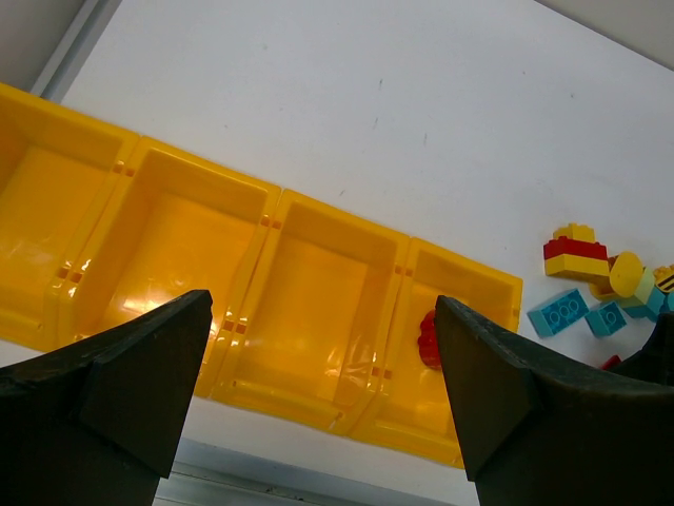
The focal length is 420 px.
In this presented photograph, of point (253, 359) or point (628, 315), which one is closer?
point (253, 359)

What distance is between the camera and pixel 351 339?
401 millimetres

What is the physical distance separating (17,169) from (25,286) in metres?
0.108

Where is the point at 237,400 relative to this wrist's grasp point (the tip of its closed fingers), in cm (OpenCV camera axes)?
(-7.5, 10.0, 18.5)

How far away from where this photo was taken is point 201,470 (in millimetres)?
362

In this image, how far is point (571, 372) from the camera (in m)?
0.078

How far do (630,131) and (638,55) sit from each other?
15.1 centimetres

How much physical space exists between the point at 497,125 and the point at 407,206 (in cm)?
18.3

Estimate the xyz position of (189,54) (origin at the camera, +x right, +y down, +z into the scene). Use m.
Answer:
(-0.160, -0.219, 0.444)

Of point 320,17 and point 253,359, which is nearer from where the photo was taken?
point 253,359

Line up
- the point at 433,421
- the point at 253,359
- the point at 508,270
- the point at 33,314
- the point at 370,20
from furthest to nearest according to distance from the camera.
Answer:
the point at 370,20 → the point at 508,270 → the point at 433,421 → the point at 253,359 → the point at 33,314

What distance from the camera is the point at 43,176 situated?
0.372 metres

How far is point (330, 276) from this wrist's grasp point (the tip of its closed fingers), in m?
0.272

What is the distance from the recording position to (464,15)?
56.8 cm

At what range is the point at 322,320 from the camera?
40.7cm

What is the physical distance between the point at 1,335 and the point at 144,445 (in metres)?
0.291

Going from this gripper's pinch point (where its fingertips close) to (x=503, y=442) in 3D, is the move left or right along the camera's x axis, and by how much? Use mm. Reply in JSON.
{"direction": "right", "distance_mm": 41}

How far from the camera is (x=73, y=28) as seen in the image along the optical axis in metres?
0.430

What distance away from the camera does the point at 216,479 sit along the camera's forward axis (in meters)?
0.363

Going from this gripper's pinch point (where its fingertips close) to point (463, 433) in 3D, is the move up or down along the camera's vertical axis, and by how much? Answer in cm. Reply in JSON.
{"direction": "down", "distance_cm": 3.2}

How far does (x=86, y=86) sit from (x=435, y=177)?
38.1 cm

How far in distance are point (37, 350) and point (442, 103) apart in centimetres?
49.2

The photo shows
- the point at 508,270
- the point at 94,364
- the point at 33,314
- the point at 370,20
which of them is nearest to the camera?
the point at 94,364

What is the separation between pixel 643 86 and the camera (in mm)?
631

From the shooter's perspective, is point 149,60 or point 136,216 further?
point 149,60

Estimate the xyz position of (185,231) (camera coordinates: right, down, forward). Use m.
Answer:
(-0.144, -0.024, 0.393)

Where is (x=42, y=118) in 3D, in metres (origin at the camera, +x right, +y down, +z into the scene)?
(-0.233, -0.109, 0.323)
